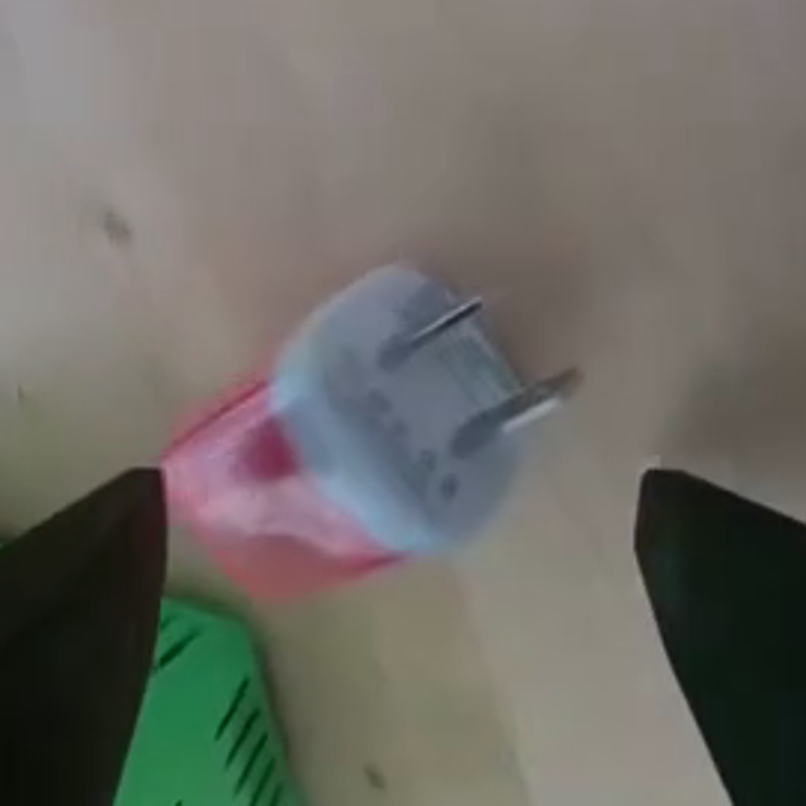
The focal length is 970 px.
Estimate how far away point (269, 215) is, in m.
0.126
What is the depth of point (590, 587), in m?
0.126
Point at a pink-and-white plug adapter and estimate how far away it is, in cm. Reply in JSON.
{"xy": [379, 429], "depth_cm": 10.3}
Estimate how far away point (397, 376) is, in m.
0.107
